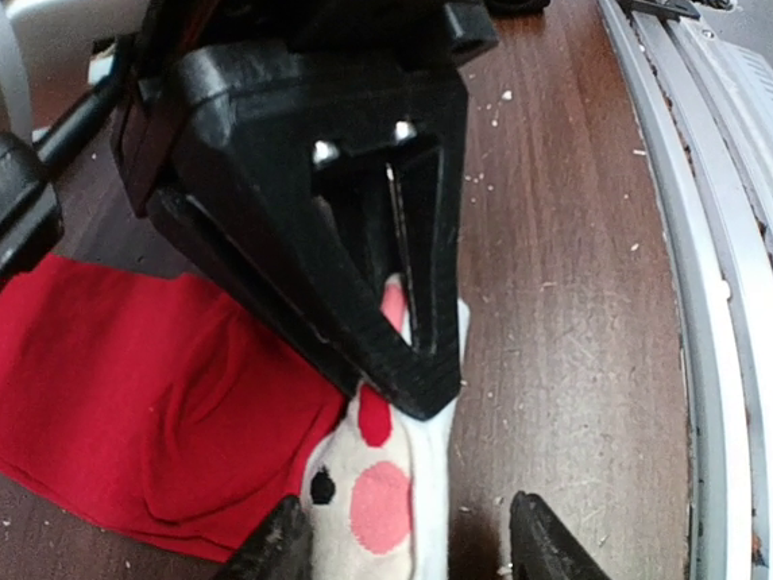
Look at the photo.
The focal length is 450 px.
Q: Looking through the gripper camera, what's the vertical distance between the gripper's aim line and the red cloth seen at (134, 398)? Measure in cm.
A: 0.5 centimetres up
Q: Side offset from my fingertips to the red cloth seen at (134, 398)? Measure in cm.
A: 8.4 centimetres to the left
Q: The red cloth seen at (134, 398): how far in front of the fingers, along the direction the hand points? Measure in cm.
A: 2.9 centimetres
